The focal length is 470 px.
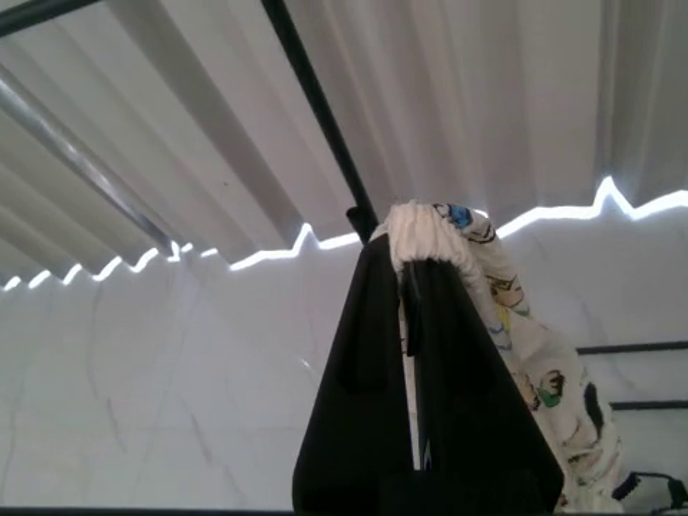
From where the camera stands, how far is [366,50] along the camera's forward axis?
1.065m

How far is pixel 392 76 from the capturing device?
3.629 feet

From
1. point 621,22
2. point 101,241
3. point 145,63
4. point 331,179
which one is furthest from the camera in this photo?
point 101,241

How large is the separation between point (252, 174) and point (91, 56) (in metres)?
0.507

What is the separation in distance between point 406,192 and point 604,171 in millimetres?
565

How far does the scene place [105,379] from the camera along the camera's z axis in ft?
5.488

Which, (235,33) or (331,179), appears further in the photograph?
(331,179)

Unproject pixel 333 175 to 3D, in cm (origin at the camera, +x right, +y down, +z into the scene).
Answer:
(-3.0, -24.3, 138.4)

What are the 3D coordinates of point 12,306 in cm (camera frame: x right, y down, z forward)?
(-142.1, 20.7, 203.4)

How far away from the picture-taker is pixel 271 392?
1427 millimetres

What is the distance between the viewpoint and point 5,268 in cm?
202.6

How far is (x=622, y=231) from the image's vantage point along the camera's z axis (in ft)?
4.293

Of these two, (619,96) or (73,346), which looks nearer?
(619,96)

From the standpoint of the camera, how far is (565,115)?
1127mm

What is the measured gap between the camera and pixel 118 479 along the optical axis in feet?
4.783

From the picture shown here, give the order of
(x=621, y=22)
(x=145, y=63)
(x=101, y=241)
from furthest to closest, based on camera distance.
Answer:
(x=101, y=241) → (x=145, y=63) → (x=621, y=22)

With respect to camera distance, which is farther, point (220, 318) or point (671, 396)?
point (220, 318)

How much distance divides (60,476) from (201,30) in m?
1.450

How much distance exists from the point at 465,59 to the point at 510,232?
23.44 inches

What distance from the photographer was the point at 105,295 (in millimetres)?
1868

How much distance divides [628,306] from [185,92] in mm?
1271

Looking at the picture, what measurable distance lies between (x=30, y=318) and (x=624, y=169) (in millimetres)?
2238

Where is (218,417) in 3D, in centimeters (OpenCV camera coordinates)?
(-38.3, 49.2, 144.4)
